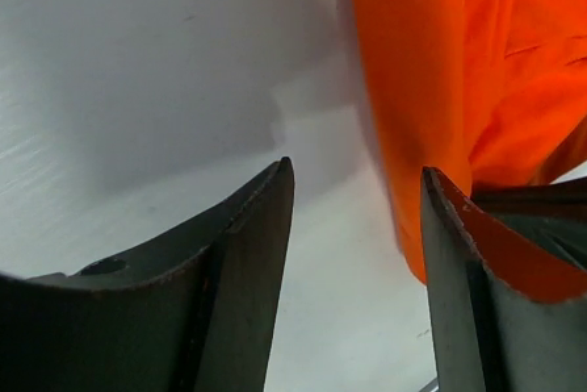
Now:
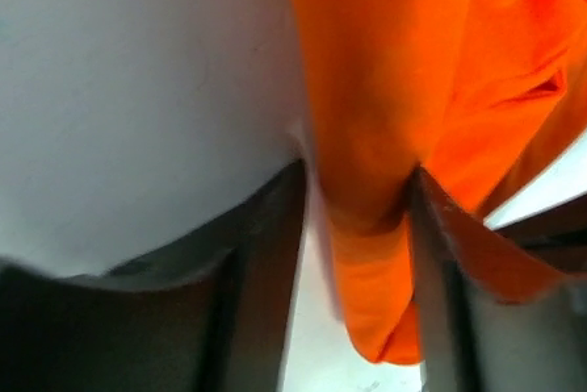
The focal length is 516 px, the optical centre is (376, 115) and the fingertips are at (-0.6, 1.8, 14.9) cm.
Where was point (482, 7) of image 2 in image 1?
out of view
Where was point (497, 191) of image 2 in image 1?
[562, 156]
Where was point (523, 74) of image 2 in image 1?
out of view
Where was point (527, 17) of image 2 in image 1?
out of view
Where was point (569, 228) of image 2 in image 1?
out of view
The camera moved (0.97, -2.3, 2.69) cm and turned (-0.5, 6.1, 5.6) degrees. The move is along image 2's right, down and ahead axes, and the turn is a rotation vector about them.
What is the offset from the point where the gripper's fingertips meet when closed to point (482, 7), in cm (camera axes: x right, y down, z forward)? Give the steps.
Match in image 1: out of view, so can't triangulate
Estimated depth ≈ 14.4 cm
Right of the camera = (x - centre x) * depth / focal length = (482 - 376) * 14.4 / 516 = 3.0 cm
Down from the camera = (y - centre y) * depth / focal length = (7 - 115) * 14.4 / 516 = -3.0 cm
Offset = (right, down, depth) - fingertips = (3.0, -3.0, 14.4) - (-0.6, 1.8, 14.9) = (3.6, -4.8, -0.5) cm
Between the fingers? no
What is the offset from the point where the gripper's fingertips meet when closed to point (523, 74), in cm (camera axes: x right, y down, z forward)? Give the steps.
Match in image 1: out of view, so can't triangulate
Estimated depth ≈ 15.8 cm
Right of the camera = (x - centre x) * depth / focal length = (523 - 376) * 15.8 / 516 = 4.5 cm
Down from the camera = (y - centre y) * depth / focal length = (74 - 115) * 15.8 / 516 = -1.3 cm
Offset = (right, down, depth) - fingertips = (4.5, -1.3, 15.8) - (-0.6, 1.8, 14.9) = (5.1, -3.1, 0.9) cm
Between the fingers? no
